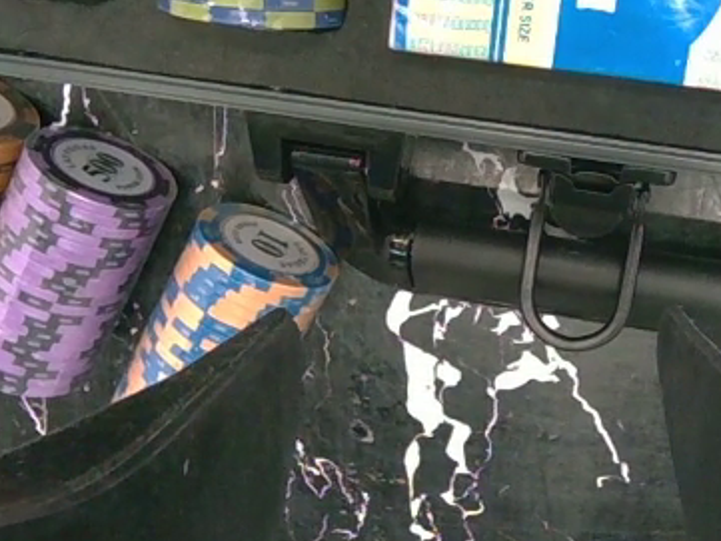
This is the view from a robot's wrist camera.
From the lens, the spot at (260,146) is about 20 centimeters away.
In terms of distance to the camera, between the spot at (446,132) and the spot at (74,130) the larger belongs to the spot at (74,130).
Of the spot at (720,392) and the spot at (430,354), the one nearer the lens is the spot at (720,392).
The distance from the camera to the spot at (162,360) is 24 centimeters.
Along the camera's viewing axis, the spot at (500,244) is 22 centimeters out.
